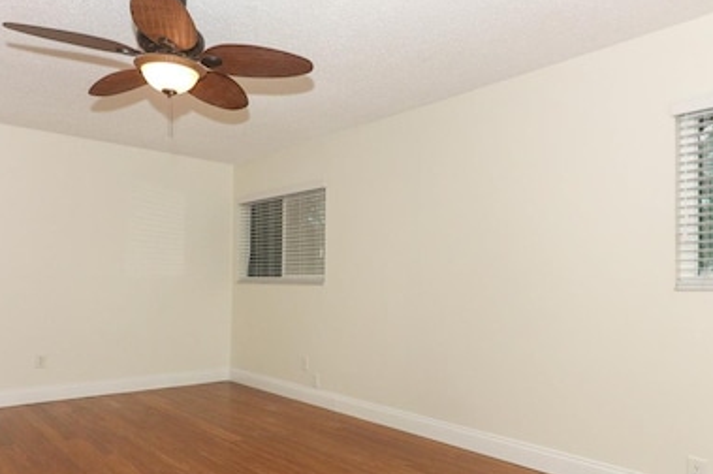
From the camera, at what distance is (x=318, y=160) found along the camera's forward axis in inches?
204

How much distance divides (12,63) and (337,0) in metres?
2.16

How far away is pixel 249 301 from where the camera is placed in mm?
5950

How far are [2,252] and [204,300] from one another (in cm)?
201

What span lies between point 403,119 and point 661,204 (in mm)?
2030

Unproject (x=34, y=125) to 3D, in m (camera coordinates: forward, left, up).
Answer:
(4.72, 2.83, 0.97)

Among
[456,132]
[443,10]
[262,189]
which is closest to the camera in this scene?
[443,10]

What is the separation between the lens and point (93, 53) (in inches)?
127

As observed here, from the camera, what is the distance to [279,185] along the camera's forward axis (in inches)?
222

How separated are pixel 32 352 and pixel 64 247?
1.00 m

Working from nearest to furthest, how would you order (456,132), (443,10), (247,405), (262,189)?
1. (443,10)
2. (456,132)
3. (247,405)
4. (262,189)

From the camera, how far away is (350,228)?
15.8 feet

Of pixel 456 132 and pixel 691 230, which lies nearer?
pixel 691 230

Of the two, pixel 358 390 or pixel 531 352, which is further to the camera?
pixel 358 390

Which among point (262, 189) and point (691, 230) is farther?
point (262, 189)

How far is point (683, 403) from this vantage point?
2.83m

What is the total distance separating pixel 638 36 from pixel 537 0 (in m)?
0.79

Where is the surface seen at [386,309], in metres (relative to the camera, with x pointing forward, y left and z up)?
(4.45, -0.23, -0.60)

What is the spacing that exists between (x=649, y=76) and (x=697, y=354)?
4.85 feet

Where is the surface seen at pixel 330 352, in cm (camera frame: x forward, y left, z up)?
(491, 25, -106)

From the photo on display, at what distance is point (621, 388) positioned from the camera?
3.06 meters

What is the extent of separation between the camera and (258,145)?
5.41m

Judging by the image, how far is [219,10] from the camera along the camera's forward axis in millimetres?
2715
